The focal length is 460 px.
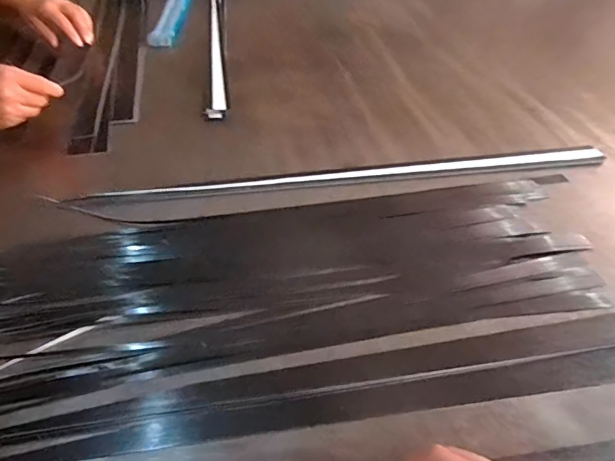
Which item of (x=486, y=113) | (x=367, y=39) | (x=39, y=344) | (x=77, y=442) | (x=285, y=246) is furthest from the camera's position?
(x=367, y=39)

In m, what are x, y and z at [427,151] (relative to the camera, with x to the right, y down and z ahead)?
(0.159, -0.106, 0.630)

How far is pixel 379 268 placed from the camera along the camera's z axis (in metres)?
0.479

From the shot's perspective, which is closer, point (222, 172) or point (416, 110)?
point (222, 172)

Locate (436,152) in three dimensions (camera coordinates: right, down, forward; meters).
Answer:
(0.169, -0.104, 0.628)

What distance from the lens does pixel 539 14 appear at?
1332 mm

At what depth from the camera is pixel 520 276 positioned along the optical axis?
480 mm

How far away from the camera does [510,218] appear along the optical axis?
1.768ft

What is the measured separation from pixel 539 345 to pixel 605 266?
5.46 inches

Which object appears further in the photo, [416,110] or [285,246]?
[416,110]

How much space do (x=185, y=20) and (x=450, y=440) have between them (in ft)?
3.059

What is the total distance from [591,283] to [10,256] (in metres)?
0.581

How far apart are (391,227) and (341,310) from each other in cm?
12.7

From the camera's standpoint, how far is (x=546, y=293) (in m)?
0.466

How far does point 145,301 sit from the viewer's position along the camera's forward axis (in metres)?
0.426

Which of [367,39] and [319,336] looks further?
[367,39]

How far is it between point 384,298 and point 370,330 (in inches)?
1.66

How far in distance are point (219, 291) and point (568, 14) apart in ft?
4.273

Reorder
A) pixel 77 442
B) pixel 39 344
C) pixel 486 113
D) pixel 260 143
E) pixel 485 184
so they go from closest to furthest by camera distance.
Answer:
1. pixel 77 442
2. pixel 39 344
3. pixel 485 184
4. pixel 260 143
5. pixel 486 113

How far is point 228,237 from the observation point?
0.487 meters

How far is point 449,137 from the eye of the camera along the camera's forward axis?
658 mm

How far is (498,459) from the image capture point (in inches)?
13.91

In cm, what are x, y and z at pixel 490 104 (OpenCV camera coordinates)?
(27.6, -19.2, 73.0)
